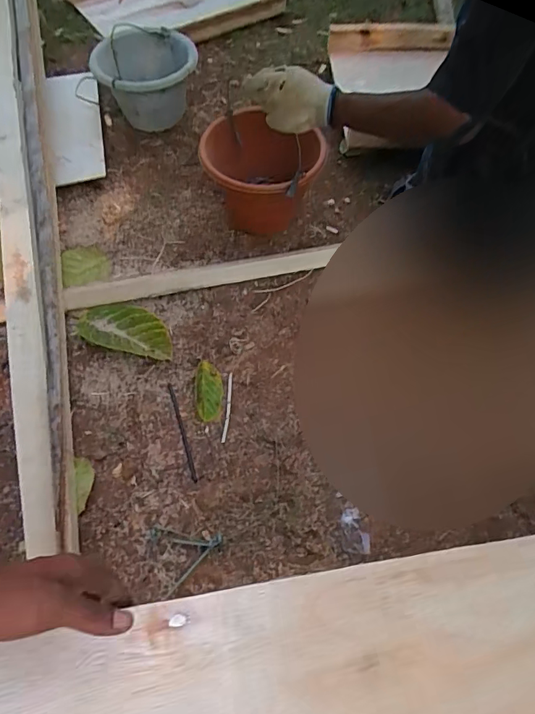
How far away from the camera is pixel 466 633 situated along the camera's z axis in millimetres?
516

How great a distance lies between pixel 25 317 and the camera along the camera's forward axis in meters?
0.821

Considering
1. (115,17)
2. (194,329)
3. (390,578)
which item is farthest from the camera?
(115,17)

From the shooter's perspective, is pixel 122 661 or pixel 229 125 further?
pixel 229 125

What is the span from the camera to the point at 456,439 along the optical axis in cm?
86.3

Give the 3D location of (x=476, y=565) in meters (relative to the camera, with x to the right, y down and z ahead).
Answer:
(0.249, 0.248, 0.559)

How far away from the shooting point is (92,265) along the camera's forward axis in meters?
1.001

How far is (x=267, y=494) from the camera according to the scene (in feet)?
2.576

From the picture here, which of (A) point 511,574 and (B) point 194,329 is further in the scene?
(B) point 194,329

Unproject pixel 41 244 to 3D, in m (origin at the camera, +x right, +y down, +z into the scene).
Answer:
(-0.457, -0.226, 0.947)

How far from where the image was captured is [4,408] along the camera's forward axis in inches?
33.95

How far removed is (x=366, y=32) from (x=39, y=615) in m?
1.592

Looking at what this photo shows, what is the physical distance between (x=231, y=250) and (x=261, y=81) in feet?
1.154

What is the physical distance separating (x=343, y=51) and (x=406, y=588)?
1.483m

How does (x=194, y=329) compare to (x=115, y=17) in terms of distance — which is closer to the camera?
(x=194, y=329)

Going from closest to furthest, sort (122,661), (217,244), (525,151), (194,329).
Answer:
(122,661) < (525,151) < (194,329) < (217,244)

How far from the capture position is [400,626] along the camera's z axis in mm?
490

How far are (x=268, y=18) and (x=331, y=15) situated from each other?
0.221 m

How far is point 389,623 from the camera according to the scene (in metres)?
0.486

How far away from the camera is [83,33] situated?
4.691 feet

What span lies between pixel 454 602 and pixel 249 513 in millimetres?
342

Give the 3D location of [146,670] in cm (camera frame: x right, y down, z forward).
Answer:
(-10.0, 25.8, 38.7)

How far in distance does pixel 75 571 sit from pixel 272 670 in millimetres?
206
